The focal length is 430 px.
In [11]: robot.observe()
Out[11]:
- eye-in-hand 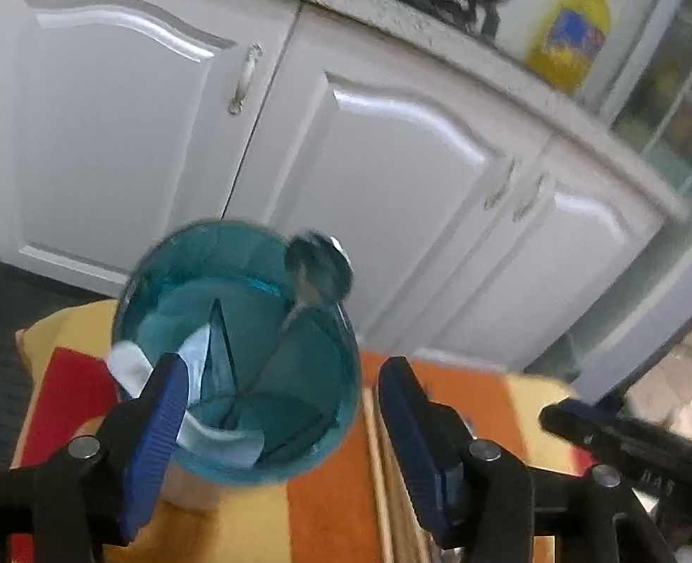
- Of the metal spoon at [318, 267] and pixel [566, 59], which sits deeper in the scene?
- It would be pixel [566, 59].
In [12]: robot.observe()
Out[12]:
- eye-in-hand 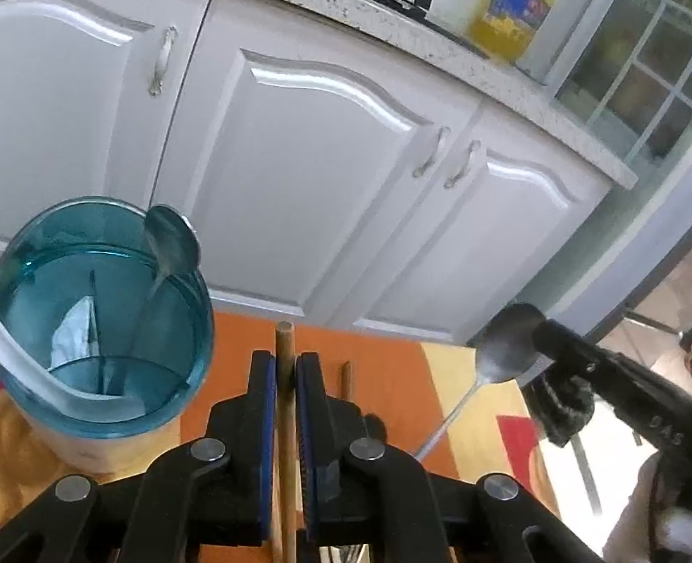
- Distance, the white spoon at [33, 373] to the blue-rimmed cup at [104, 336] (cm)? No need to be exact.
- Roughly 9cm.
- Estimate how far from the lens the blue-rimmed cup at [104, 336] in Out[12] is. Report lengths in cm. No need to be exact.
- Around 24cm.
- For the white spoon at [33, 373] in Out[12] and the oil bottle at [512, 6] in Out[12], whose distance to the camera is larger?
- The oil bottle sits farther back.
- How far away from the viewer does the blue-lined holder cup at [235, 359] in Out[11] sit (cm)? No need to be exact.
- The blue-lined holder cup at [235, 359] in Out[11] sits about 24cm away.
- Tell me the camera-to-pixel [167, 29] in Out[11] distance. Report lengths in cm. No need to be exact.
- Looks like 46cm.
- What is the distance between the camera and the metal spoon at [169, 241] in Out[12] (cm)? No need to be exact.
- Somewhere near 21cm.
